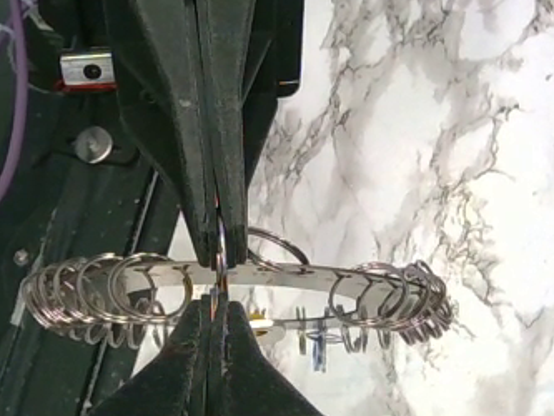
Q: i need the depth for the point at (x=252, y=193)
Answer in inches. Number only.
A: 18.8
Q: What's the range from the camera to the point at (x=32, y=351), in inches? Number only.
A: 18.0
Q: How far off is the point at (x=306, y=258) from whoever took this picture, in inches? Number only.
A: 17.9
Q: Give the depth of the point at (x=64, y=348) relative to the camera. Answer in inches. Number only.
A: 18.0
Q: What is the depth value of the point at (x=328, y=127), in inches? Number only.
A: 19.3
